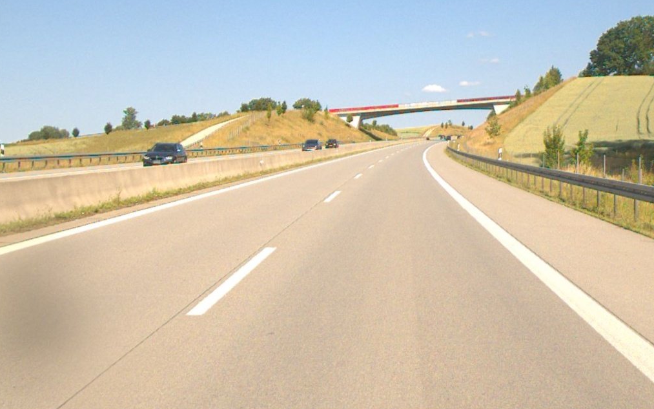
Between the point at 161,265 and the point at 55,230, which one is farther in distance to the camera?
the point at 55,230

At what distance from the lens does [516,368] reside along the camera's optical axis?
7.18 meters

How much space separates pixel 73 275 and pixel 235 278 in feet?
6.28

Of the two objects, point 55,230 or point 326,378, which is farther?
point 55,230

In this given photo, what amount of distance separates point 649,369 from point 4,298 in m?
6.38

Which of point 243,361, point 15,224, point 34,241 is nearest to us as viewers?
point 243,361

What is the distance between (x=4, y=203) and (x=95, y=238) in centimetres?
228

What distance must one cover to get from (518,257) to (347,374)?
7.58m

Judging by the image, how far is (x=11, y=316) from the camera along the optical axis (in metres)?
9.36

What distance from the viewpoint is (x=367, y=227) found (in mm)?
19048

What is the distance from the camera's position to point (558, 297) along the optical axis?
34.4ft

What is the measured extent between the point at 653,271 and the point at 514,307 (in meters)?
3.56

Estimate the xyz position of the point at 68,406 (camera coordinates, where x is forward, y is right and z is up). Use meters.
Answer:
(6.27, -1.49, -1.11)

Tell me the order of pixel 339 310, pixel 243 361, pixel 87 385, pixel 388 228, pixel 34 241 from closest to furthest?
pixel 87 385 → pixel 243 361 → pixel 339 310 → pixel 34 241 → pixel 388 228

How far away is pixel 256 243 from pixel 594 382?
31.9 ft

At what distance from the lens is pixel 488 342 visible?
815 centimetres

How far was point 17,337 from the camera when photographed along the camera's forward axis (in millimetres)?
8445

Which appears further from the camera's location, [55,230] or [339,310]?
[55,230]

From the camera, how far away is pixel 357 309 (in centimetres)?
979

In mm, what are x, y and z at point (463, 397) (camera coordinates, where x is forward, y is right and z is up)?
(6388, 837, -1119)

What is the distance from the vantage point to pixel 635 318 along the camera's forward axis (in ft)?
30.3

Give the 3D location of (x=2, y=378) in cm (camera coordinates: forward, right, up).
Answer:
(705, -209, -106)

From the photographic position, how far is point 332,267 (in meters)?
13.0
